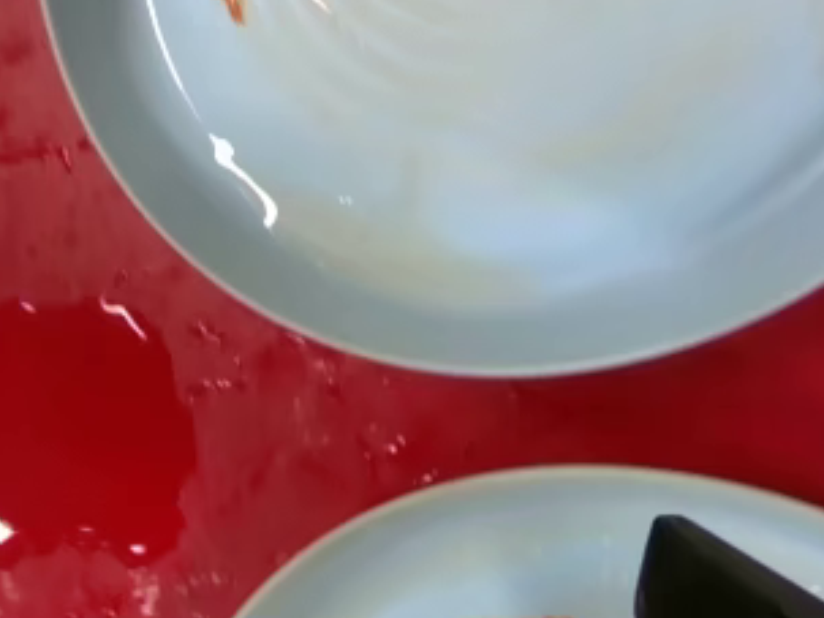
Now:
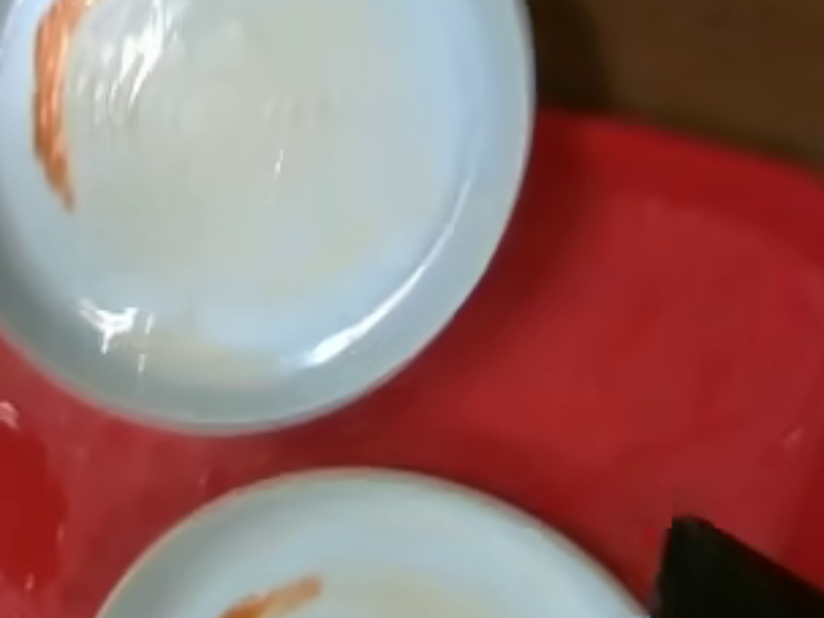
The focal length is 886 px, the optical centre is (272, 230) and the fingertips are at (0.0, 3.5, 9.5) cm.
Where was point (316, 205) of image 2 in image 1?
[636, 31]
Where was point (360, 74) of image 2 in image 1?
out of view
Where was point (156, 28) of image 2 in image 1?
out of view
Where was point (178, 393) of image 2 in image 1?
[372, 311]
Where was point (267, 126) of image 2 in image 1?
out of view
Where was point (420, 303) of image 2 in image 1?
out of view
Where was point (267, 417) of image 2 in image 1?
[511, 369]
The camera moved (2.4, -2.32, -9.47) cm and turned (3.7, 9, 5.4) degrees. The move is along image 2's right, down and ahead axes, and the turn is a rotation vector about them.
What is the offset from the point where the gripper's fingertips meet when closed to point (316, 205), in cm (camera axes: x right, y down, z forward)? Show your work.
In image 1: (636, 31)
Lens distortion: small
Without the rotation = (636, 31) rotated by (-3.7, -9, -5.4) degrees = (463, 73)
Disparity in x = 463 - 316 = 147 px
Pixels from centre = 463 - 272 = 191 px
Depth = (focal length * move right - pixels from centre * move ahead) / disparity = (886 * 2.4 - 191 * (-9.47)) / 147 = (2126.4 - (-1808.77)) / 147 = 3935.17 / 147 = 26.8 cm
Right of the camera = (x - centre x) * depth / focal length = (316 - 272) * 26.8 / 886 = 1.3 cm
Down from the camera = (y - centre y) * depth / focal length = (205 - 230) * 26.8 / 886 = -0.8 cm
Offset = (right, down, depth) - fingertips = (1.3, -0.8, 26.8) - (0.0, 3.5, 9.5) = (1.3, -4.3, 17.3) cm
Between the fingers? no
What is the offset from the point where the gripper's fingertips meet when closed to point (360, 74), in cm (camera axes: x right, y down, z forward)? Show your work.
In image 1: out of view, so can't triangulate
Depth by eye ≈ 25.2 cm
Right of the camera = (x - centre x) * depth / focal length = (360 - 272) * 25.2 / 886 = 2.5 cm
Down from the camera = (y - centre y) * depth / focal length = (74 - 230) * 25.2 / 886 = -4.4 cm
Offset = (right, down, depth) - fingertips = (2.5, -4.4, 25.2) - (0.0, 3.5, 9.5) = (2.5, -7.9, 15.7) cm
Between the fingers? no
